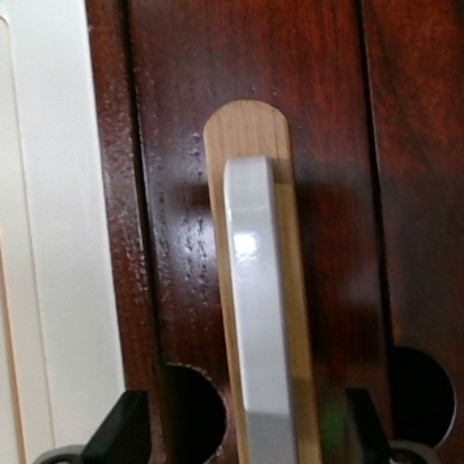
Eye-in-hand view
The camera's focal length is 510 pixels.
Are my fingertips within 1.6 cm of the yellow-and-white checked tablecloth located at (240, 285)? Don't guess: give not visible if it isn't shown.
not visible
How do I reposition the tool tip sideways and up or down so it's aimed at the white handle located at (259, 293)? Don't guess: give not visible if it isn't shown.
0.7 cm to the right, then 3.4 cm up.
